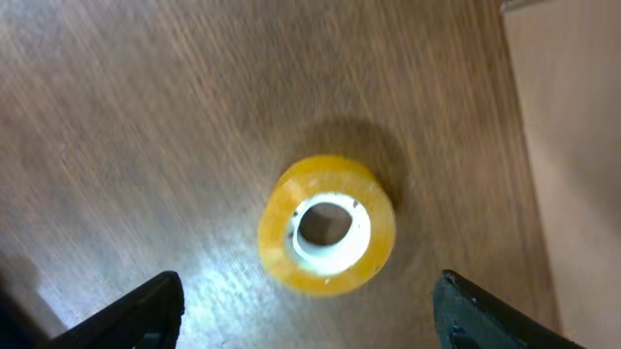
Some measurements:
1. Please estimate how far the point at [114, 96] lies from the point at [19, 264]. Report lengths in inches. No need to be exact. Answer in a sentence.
They're about 4 in apart.
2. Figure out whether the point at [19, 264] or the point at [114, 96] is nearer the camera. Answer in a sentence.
The nearer one is the point at [114, 96].
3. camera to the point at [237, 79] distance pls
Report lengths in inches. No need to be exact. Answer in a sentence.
That's 5 in.
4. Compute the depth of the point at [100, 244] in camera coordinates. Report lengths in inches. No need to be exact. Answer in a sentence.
The camera is 6 in from the point at [100, 244].
